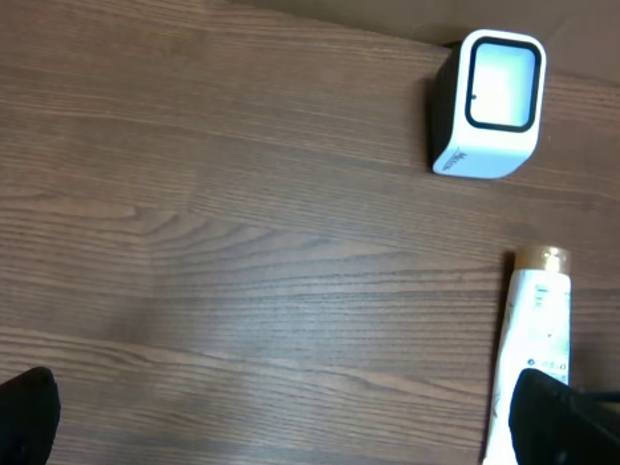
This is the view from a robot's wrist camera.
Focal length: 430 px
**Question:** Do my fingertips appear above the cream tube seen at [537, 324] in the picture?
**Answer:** No

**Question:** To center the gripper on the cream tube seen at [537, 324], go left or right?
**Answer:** Right

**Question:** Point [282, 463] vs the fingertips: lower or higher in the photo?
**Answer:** Lower

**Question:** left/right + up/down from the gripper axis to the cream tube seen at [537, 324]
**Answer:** 24.0 centimeters right / 17.3 centimeters down

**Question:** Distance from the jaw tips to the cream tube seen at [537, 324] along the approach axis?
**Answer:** Around 25.3 centimeters

